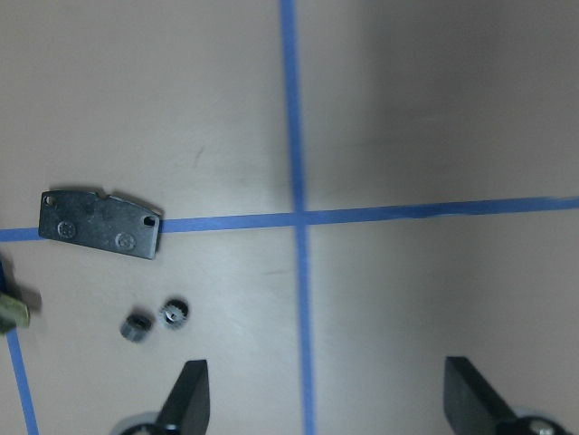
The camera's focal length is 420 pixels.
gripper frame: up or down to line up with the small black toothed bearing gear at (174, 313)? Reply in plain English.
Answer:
To aim directly at the small black toothed bearing gear at (174, 313), the end effector must shift, in its own frame, down.
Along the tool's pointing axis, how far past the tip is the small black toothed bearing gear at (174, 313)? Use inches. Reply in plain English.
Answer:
The axial distance from the jaws to the small black toothed bearing gear at (174, 313) is 7.4 inches.
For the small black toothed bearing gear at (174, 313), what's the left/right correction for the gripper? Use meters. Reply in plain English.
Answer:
The left/right gap between the gripper fingers and the small black toothed bearing gear at (174, 313) measures 0.111 meters to the left.
